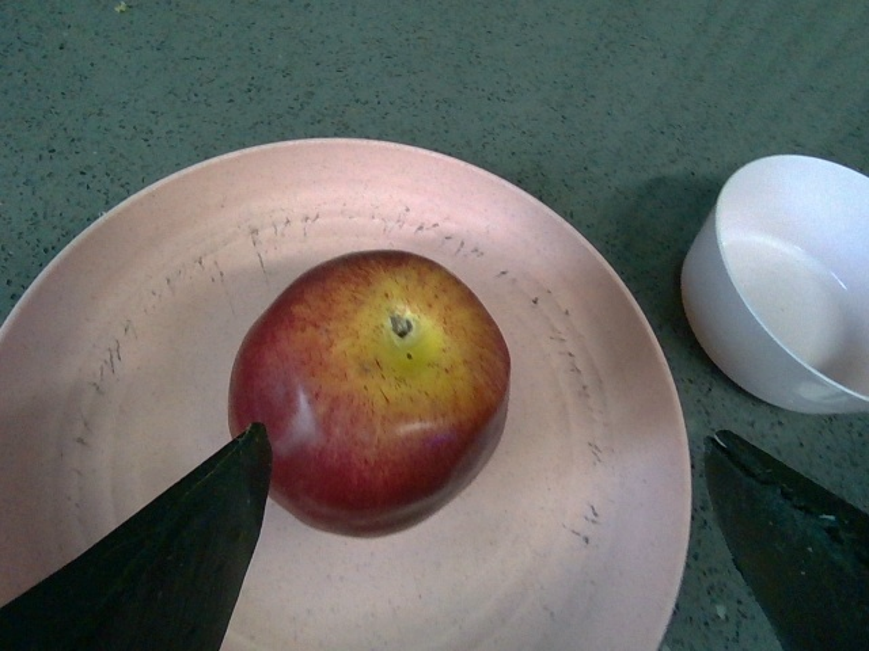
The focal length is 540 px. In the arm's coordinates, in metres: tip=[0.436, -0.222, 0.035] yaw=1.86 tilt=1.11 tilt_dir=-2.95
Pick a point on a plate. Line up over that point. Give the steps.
Plate: pixel (557, 552)
Spot straight below the gripper: (442, 496)
Error right in the image ~ 0.052 m
Error up in the image ~ 0.000 m
Image right, in the arm's axes = (cos(yaw), sin(yaw)) = (cos(1.86), sin(1.86)) = (-0.285, 0.958)
Image up, in the arm's axes = (-sin(yaw), cos(yaw)) = (-0.958, -0.285)
Move = error right * image right + error up * image up = 0.052 * (-0.285, 0.958) + 0.000 * (-0.958, -0.285) = (-0.015, 0.050) m
New position = tip + move = (0.436, -0.222) + (-0.015, 0.050) = (0.421, -0.172) m
Distance to move = sqrt((-0.015)**2 + 0.050**2) = 0.052 m
Lined up before moving (within 0.02 m)? 0.052 >= 0.02, so no
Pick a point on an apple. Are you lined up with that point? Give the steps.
Apple: pixel (372, 372)
Spot straight below the gripper: (442, 496)
Error right in the image ~ -0.020 m
Error up in the image ~ 0.024 m
Image right, in the arm's axes = (cos(yaw), sin(yaw)) = (cos(1.86), sin(1.86)) = (-0.285, 0.958)
Image up, in the arm's axes = (-sin(yaw), cos(yaw)) = (-0.958, -0.285)
Move = error right * image right + error up * image up = -0.020 * (-0.285, 0.958) + 0.024 * (-0.958, -0.285) = (-0.017, -0.026) m
New position = tip + move = (0.436, -0.222) + (-0.017, -0.026) = (0.419, -0.248) m
Distance to move = sqrt((-0.017)**2 + (-0.026)**2) = 0.031 m
Lined up (within 0.02 m)? 0.031 >= 0.02, so no
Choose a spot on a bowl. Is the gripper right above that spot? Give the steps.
Bowl: pixel (777, 263)
Spot straight below the gripper: (442, 496)
Error right in the image ~ 0.178 m
Error up in the image ~ 0.138 m
Image right, in the arm's axes = (cos(yaw), sin(yaw)) = (cos(1.86), sin(1.86)) = (-0.285, 0.958)
Image up, in the arm's axes = (-sin(yaw), cos(yaw)) = (-0.958, -0.285)
Move = error right * image right + error up * image up = 0.178 * (-0.285, 0.958) + 0.138 * (-0.958, -0.285) = (-0.183, 0.131) m
New position = tip + move = (0.436, -0.222) + (-0.183, 0.131) = (0.253, -0.091) m
Distance to move = sqrt((-0.183)**2 + 0.131**2) = 0.225 m
Lined up (within 0.02 m)? 0.225 >= 0.02, so no
